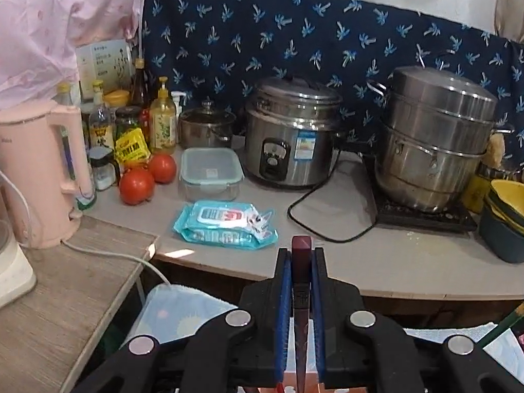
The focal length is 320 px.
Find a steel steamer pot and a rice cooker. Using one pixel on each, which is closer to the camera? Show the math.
Steel steamer pot: at (436, 139), depth ≈ 64.7 cm
Rice cooker: at (292, 134), depth ≈ 74.4 cm
Compare the depths: 64.7 < 74.4
Closer: steel steamer pot
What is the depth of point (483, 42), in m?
0.865
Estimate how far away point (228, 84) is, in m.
1.027
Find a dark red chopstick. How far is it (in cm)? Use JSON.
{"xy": [301, 304], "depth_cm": 11.6}
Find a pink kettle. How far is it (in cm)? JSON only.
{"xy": [40, 170], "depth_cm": 38.9}
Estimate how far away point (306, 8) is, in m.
0.873
